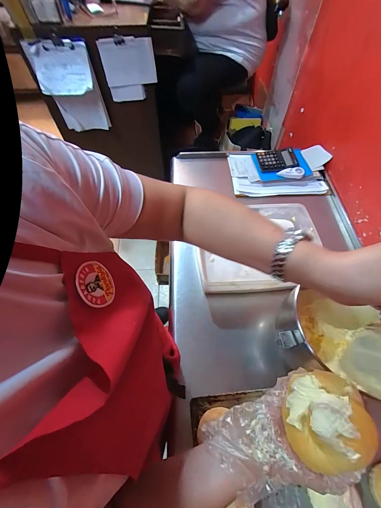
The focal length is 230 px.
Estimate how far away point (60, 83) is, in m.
0.990
